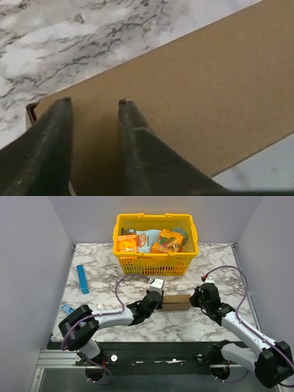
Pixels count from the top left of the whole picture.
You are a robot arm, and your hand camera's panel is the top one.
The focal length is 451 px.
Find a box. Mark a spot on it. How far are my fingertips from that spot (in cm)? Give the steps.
Where the fingertips would meet: at (94, 112), depth ~ 14.9 cm
Box: at (260, 62), depth ~ 16.9 cm
Forward = object depth - fingertip depth = 16.9 - 14.9 = 2.0 cm
Right of the fingertips ~ 6.2 cm
Down from the fingertips ~ -1.6 cm
Straight-line distance = sqrt(forward**2 + right**2 + down**2) = sqrt(2.0**2 + 6.2**2 + (-1.6)**2) = 6.7 cm
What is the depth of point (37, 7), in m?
0.260
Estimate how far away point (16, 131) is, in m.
0.239
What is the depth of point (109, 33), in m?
0.263
